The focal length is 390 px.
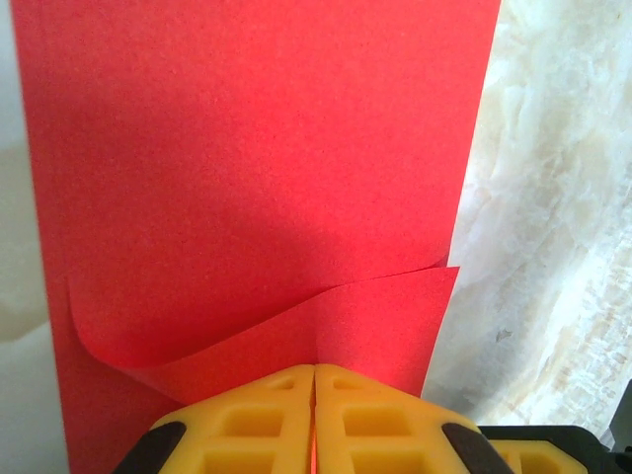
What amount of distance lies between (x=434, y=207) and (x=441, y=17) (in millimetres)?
45

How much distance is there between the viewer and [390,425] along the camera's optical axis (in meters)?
0.071

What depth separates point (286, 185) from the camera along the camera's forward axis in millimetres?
74

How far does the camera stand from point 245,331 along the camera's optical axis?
0.256 ft

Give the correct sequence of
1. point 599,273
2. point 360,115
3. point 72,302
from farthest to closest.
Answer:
point 599,273 → point 360,115 → point 72,302

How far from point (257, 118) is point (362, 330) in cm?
5.9

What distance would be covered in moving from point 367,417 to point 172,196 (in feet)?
0.172

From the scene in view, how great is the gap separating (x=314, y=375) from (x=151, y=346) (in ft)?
0.111

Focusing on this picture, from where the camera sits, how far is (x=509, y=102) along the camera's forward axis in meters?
0.112

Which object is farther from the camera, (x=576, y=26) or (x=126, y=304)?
(x=576, y=26)

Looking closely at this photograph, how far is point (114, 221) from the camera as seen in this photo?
5.8 cm

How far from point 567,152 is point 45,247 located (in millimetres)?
167

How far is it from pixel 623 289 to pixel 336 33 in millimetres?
301

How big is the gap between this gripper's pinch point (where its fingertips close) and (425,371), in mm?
49

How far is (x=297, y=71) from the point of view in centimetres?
6.8

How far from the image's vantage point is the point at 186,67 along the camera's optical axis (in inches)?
2.25

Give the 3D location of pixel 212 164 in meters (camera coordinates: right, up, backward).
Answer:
(-0.016, 0.013, -0.064)

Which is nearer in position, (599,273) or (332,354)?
(332,354)

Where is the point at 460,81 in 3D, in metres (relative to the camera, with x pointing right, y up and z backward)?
(0.037, 0.039, -0.096)

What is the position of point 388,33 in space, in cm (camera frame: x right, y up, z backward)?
(1.6, 4.2, -7.8)

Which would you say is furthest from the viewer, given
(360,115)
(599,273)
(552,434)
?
(599,273)

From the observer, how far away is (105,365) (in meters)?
0.063

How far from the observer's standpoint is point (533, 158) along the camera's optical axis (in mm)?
131

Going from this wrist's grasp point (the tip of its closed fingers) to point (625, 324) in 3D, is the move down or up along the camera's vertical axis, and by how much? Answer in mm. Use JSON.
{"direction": "down", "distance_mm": 33}

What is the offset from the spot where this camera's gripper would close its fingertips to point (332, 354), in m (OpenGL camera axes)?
(0.005, 0.006, -0.002)

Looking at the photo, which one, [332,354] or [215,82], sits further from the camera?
[332,354]

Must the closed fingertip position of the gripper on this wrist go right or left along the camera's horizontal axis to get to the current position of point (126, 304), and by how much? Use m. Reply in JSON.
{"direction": "left", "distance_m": 0.030}
